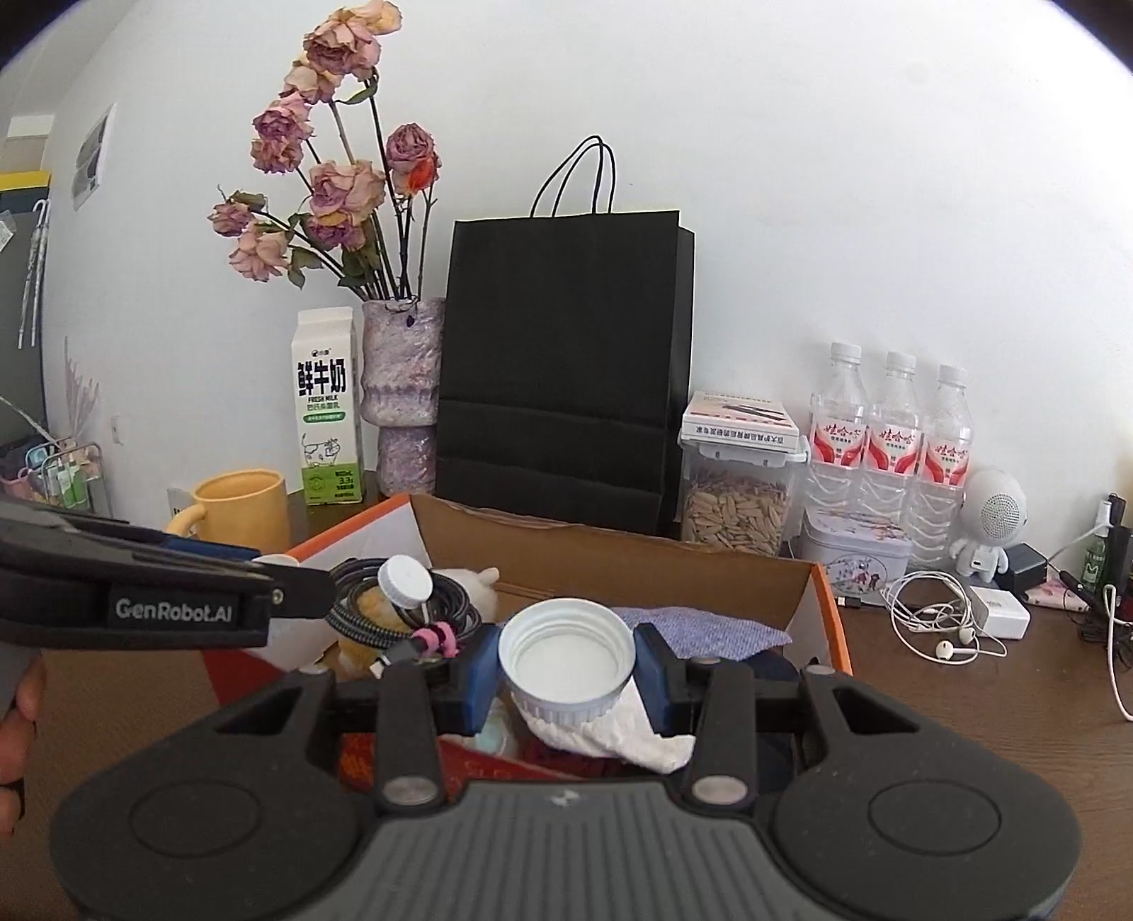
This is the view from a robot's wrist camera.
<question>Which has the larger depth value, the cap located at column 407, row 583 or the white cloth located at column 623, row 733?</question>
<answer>The cap.</answer>
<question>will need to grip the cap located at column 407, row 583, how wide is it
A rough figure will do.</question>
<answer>3 centimeters.</answer>
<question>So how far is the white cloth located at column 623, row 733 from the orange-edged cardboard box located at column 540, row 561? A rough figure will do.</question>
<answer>21 centimeters.</answer>
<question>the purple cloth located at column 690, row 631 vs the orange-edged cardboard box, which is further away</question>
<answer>The orange-edged cardboard box.</answer>
